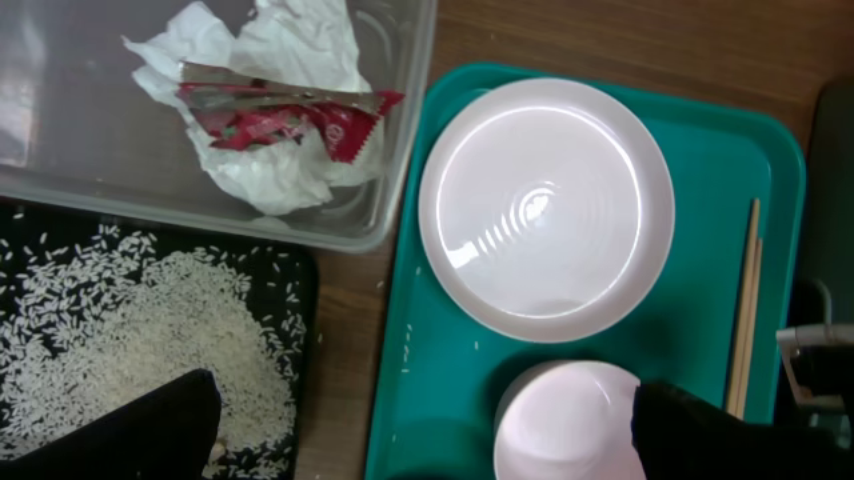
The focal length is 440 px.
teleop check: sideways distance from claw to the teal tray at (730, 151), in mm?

right by 241

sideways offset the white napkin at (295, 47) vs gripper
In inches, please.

left by 3.2

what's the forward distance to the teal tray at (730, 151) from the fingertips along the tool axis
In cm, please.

26.9

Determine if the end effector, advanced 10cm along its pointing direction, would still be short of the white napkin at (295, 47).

Yes

